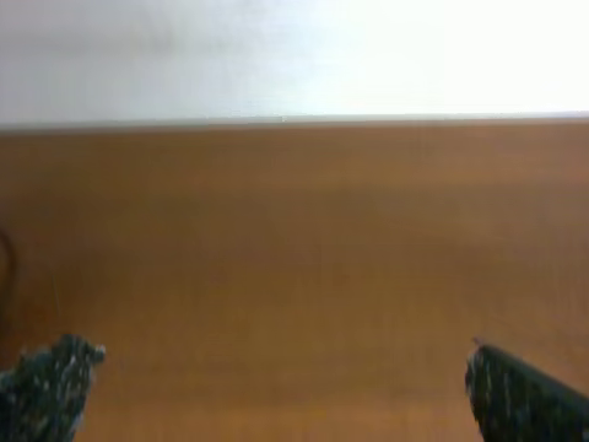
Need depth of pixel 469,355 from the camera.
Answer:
38.6 centimetres.
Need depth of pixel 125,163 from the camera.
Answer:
55.9 centimetres.
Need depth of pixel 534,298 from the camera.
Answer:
42.8 centimetres.
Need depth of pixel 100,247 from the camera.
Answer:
46.2 centimetres.
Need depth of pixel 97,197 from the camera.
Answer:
51.7 centimetres.
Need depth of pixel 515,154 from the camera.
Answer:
58.4 centimetres.
